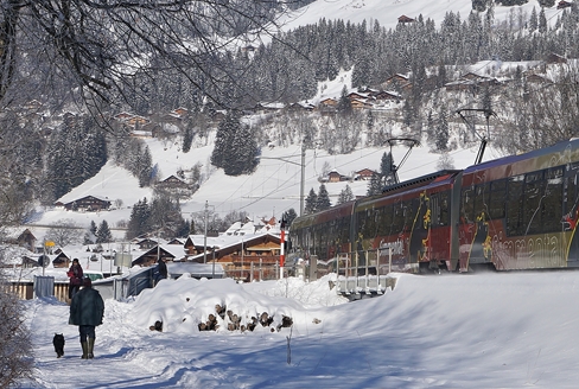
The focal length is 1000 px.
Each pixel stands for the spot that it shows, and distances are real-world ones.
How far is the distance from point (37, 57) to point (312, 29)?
2362 mm

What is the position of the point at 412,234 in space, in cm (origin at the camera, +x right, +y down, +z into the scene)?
(417, 135, 3397)

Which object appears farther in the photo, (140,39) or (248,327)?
(248,327)

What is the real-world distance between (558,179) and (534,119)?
1666 cm

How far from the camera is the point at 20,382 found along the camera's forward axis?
13737mm

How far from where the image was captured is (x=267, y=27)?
6962 mm

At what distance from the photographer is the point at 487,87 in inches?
2487

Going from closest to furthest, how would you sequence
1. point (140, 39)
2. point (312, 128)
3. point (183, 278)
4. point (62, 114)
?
point (140, 39)
point (62, 114)
point (312, 128)
point (183, 278)

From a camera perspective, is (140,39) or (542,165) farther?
(542,165)

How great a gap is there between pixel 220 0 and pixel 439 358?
12324 millimetres

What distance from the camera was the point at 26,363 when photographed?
13.2 meters

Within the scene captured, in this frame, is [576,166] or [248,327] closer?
[576,166]

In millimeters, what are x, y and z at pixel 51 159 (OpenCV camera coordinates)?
(-3234, -510, 14545)

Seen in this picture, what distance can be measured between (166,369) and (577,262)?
10346 millimetres

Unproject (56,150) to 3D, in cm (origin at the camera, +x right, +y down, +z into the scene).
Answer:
(-283, -57, 1295)

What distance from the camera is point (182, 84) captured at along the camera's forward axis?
7.19 meters

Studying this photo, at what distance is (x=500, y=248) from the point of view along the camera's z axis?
27.2 metres

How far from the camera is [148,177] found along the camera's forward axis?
54.0ft

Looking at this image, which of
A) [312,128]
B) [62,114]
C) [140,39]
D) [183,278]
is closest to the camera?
[140,39]

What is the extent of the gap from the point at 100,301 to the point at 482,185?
12.5 metres

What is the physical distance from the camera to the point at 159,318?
1134 inches

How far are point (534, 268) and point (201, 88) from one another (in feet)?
63.7

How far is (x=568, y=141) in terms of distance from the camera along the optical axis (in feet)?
77.1
